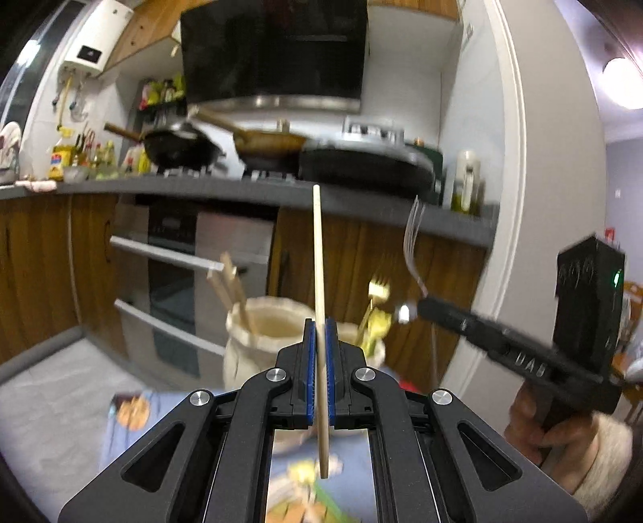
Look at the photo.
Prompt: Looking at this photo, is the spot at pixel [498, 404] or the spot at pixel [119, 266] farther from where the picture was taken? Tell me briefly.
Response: The spot at pixel [119, 266], by depth.

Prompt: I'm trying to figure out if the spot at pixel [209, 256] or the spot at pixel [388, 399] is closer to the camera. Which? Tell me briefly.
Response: The spot at pixel [388, 399].

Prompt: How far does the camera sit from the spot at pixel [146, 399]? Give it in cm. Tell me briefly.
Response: About 21.7 centimeters.

